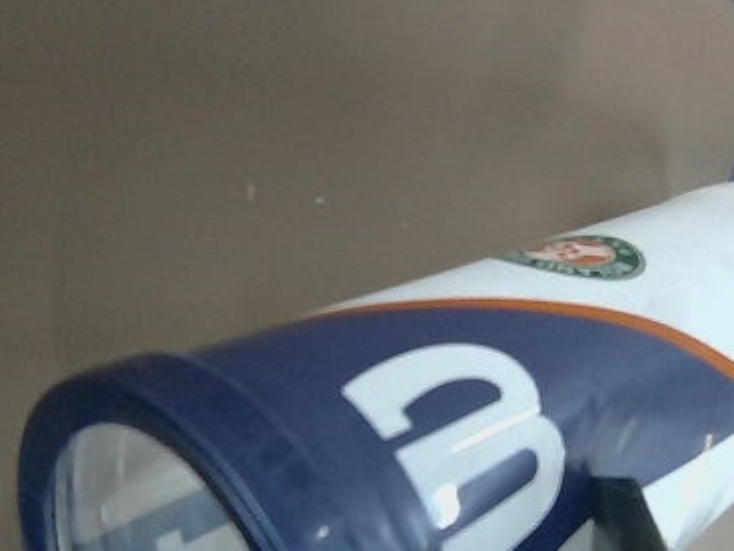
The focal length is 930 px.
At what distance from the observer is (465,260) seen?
0.243 metres

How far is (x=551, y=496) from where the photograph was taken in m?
0.135

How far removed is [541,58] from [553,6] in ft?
0.042

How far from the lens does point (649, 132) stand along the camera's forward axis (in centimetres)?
26.7

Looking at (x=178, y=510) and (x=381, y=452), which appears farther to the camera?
(x=178, y=510)

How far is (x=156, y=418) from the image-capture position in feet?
0.386

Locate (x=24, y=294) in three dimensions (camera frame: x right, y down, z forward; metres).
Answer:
(-0.065, 0.004, 0.185)

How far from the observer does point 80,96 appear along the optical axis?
179 mm

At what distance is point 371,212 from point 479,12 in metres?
0.053

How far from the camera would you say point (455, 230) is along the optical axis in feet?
0.782

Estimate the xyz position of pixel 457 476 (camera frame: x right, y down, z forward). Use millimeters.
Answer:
(12, 27, 124)

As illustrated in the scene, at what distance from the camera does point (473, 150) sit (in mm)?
233

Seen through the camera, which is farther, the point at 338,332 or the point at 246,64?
the point at 246,64

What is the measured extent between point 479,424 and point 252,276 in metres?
0.092

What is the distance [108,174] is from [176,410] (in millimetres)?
82

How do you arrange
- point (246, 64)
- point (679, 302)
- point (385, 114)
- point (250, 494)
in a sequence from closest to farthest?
point (250, 494)
point (679, 302)
point (246, 64)
point (385, 114)

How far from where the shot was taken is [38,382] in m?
0.192

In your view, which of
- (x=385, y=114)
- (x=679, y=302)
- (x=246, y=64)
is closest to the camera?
(x=679, y=302)

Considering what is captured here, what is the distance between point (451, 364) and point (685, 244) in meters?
0.082

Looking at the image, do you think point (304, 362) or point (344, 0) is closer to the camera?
point (304, 362)

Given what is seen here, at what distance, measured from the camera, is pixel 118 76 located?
0.181m

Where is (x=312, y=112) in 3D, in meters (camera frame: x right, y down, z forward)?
(-0.012, -0.035, 0.205)

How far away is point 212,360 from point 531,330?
52 mm
